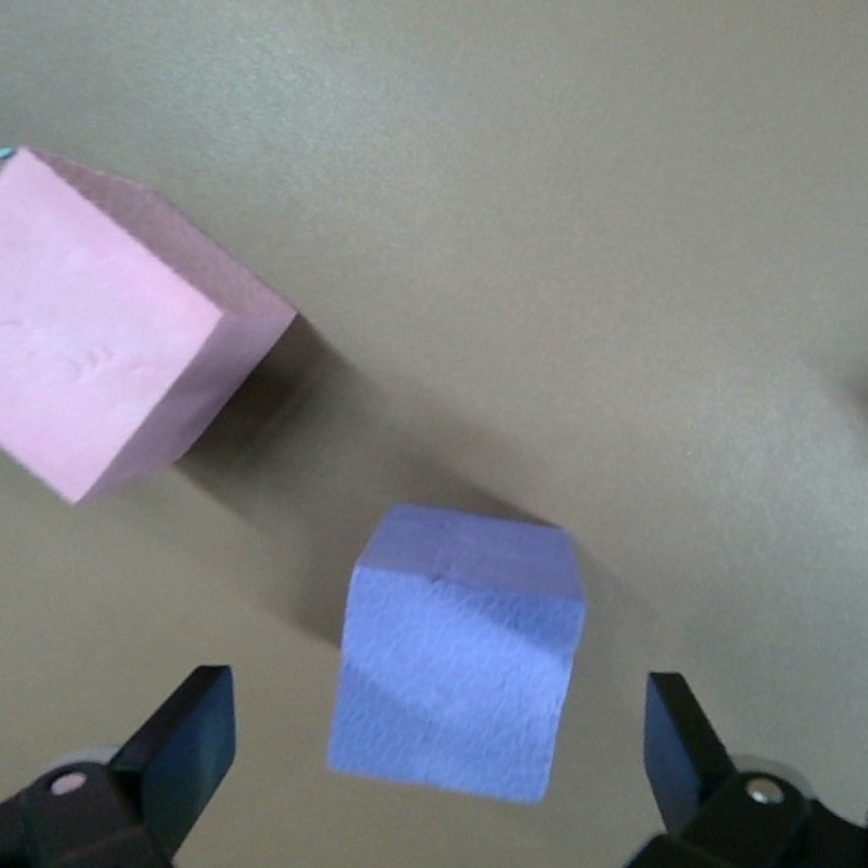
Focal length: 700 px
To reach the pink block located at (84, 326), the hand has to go left.
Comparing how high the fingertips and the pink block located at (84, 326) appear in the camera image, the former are lower.
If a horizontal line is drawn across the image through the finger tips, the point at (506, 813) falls below it.
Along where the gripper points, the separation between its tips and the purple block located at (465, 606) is 0.013 m.
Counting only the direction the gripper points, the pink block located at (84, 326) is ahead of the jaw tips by 0.010 m.
